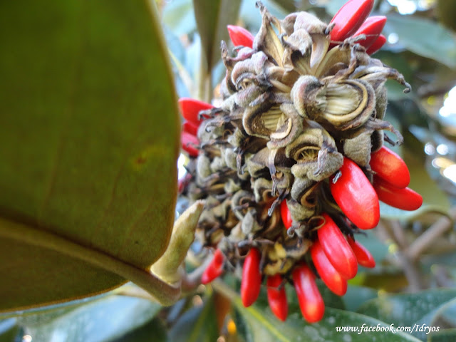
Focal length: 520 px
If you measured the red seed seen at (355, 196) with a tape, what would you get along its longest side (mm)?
about 12 mm

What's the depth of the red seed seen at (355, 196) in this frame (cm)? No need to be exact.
about 8 cm

